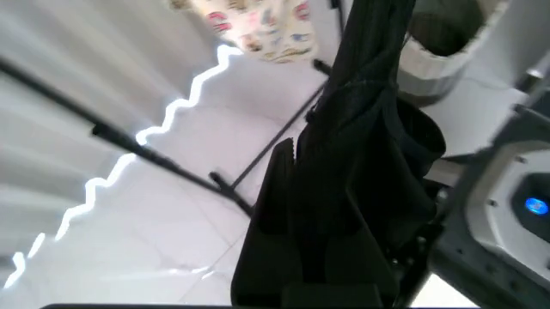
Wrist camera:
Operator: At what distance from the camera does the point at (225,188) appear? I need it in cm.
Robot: 124.8 cm
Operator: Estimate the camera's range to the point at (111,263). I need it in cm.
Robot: 126.8 cm
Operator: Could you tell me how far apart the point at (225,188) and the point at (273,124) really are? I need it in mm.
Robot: 373 mm
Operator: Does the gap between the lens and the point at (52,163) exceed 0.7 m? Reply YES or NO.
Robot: YES
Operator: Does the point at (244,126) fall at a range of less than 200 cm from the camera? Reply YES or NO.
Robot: YES
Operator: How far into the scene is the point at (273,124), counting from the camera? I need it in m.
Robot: 1.339 m
